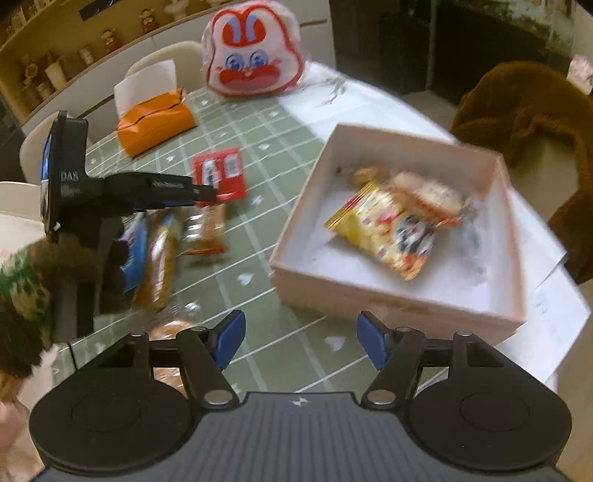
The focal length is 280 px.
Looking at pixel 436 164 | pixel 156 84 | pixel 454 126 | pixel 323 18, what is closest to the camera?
pixel 436 164

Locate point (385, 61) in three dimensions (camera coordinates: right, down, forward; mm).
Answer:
(728, -1619, 1878)

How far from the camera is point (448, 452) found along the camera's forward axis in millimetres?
35

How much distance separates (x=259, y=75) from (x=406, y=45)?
1.986 m

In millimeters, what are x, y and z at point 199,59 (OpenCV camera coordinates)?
(-376, -716, 804)

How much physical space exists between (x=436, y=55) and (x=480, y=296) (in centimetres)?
236.9

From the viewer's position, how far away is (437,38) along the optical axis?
59.24 inches

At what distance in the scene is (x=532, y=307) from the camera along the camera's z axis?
0.208 meters

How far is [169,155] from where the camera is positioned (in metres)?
0.435

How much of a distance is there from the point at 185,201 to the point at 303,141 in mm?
229

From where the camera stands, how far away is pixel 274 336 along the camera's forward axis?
23.9 cm

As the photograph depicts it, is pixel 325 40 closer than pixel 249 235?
No

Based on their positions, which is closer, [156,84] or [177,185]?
[177,185]

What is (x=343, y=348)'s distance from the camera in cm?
22.4

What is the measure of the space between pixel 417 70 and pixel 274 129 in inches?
86.49

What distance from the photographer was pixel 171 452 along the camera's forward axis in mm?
37

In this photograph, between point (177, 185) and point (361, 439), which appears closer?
point (361, 439)

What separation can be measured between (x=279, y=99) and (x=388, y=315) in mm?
465

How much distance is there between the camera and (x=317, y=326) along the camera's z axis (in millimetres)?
238

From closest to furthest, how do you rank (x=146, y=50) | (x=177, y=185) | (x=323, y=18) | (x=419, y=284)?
(x=177, y=185)
(x=419, y=284)
(x=146, y=50)
(x=323, y=18)

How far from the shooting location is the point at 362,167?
0.325m

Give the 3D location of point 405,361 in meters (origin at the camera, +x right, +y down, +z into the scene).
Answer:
(0.030, 0.032, 0.071)

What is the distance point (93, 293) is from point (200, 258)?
14.1 cm
